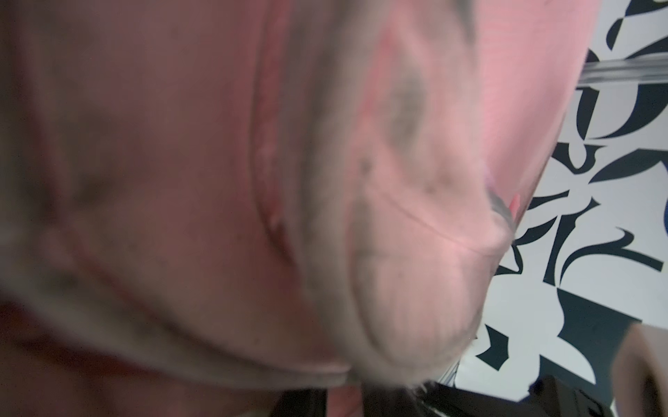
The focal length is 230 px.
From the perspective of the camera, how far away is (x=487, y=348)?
2.158 ft

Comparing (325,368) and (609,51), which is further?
(609,51)

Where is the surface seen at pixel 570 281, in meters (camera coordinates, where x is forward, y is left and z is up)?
(0.552, -0.545, -0.179)

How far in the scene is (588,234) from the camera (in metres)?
0.536

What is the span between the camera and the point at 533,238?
60.1 cm

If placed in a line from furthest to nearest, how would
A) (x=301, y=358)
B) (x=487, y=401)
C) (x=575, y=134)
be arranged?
(x=575, y=134) > (x=487, y=401) > (x=301, y=358)

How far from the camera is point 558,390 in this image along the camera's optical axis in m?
0.108

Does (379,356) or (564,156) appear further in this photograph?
(564,156)

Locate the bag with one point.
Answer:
[181, 181]

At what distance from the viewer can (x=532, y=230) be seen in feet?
1.978

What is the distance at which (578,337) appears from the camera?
0.540m

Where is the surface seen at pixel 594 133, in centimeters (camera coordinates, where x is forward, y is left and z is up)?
(53.8, -58.7, 14.5)

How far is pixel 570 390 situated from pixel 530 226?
630 mm

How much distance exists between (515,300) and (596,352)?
0.162 metres

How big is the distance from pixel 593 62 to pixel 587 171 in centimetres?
22.7

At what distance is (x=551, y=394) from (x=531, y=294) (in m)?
0.647

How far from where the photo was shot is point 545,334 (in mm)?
578

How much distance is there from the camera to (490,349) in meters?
0.653
